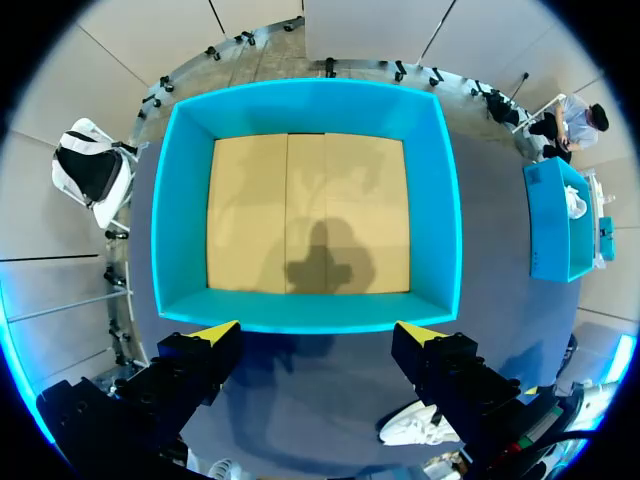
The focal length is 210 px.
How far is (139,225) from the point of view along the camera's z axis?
1.126 ft

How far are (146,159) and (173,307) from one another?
1.220ft

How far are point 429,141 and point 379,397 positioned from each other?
0.479m

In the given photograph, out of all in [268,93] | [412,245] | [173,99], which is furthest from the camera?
[173,99]

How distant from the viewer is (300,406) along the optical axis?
34.6cm

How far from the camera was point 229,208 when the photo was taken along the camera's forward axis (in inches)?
13.35

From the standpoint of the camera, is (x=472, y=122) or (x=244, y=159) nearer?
(x=244, y=159)

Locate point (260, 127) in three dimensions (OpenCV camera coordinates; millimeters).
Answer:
(-100, -201, 314)

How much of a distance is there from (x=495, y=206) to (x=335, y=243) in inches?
14.99

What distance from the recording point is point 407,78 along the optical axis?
1.110 m

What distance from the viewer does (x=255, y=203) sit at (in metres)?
0.339

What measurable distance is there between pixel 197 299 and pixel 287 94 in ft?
1.037

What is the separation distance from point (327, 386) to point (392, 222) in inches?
13.06

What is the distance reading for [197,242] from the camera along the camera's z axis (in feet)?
1.021

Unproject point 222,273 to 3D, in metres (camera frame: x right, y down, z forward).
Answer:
(-0.167, 0.050, 0.339)

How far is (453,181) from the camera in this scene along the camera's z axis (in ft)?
0.679

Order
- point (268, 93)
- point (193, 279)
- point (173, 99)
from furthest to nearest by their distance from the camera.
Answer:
1. point (173, 99)
2. point (193, 279)
3. point (268, 93)

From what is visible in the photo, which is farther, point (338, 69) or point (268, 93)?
point (338, 69)

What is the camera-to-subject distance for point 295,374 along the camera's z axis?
346mm

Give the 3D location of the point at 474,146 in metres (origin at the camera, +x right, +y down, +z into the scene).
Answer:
(0.356, -0.225, 0.347)

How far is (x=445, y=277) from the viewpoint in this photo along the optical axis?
0.231 m

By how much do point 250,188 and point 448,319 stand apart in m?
0.353

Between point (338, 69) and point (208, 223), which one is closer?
point (208, 223)
